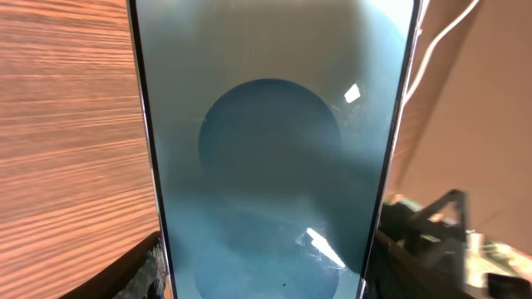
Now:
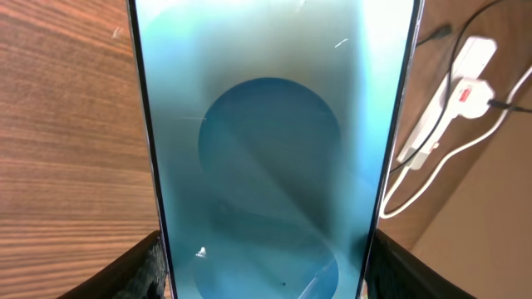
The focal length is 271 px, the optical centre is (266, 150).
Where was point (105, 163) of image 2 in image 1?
[70, 142]
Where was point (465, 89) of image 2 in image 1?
out of view
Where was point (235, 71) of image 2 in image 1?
moved
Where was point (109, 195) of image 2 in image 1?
[91, 174]
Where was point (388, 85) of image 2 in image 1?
moved
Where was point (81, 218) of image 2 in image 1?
[72, 203]
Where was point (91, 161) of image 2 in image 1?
[55, 144]
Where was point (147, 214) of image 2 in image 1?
[139, 182]
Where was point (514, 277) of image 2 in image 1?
[515, 144]
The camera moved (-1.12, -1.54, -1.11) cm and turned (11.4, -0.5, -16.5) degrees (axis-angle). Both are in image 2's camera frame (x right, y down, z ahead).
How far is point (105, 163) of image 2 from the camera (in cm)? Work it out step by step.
Same point in image 1: (70, 142)
Lens distortion: small
Corrected for the turn = (70, 142) rotated by (-11.4, 0.5, 16.5) degrees = (77, 141)
Parallax in x = 77 - 105 = -28 px
Pixels from centre = 77 - 266 = -189 px
Depth = (focal length * move right - pixels from centre * move ahead) / parallax = (271 * (-1.12) - (-189) * (-1.11)) / (-28) = (-303.52 - 209.79) / (-28) = -513.31 / (-28) = 18.3 cm
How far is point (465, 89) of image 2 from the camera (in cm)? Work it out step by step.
Same point in image 1: out of view, so can't triangulate
Depth ~ 35.5 cm
